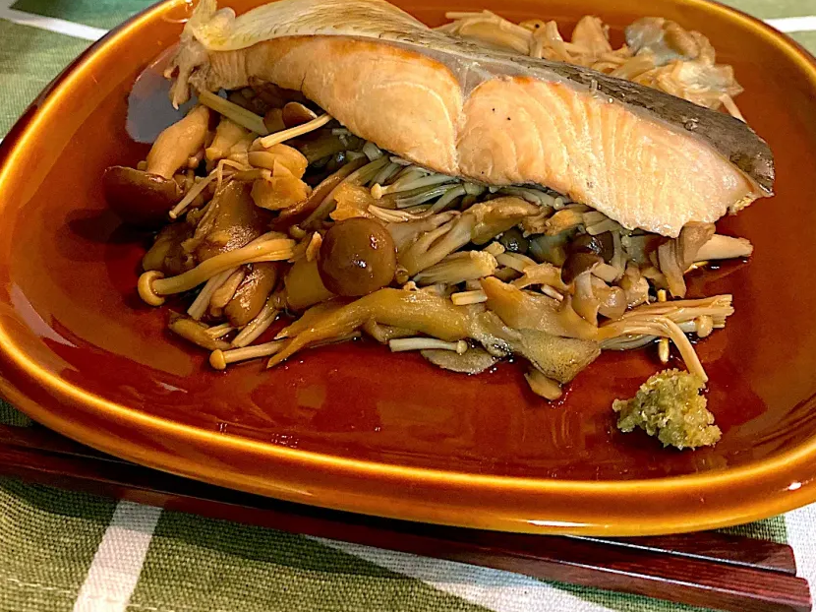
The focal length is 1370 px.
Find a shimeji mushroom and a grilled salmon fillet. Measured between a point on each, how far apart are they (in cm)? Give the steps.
Shimeji mushroom: at (157, 172), depth: about 33.7 cm
Grilled salmon fillet: at (487, 107), depth: about 32.1 cm
Difference in the image plane: about 8.1 cm
Depth difference = 33.7 - 32.1 = 1.6 cm
Total distance = sqrt(difference in the image plane^2 + depth difference^2) = sqrt(8.1^2 + 1.6^2) = 8.3 cm
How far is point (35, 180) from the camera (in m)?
0.332
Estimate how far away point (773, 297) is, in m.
0.316
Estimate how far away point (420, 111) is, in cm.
32.2
